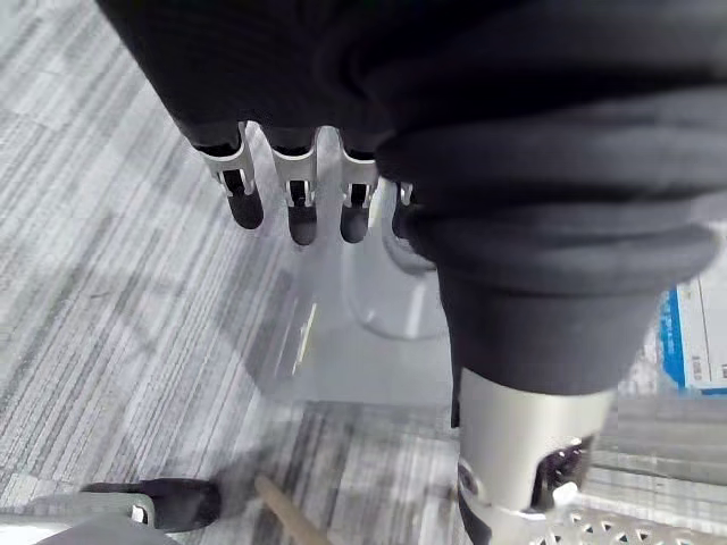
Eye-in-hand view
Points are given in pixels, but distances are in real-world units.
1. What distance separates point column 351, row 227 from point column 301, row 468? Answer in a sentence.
The segment joining point column 351, row 227 and point column 301, row 468 has a length of 54.2cm.
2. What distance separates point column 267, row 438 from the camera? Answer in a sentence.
From where the picture was taken, point column 267, row 438 is about 57.1cm away.
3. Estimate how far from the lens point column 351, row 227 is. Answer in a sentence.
Along the camera's viewing axis, point column 351, row 227 is 17.8cm out.
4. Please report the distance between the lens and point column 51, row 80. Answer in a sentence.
The camera is separated from point column 51, row 80 by 54.9cm.
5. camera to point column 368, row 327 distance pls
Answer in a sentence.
In camera coordinates, point column 368, row 327 has a depth of 35.0cm.
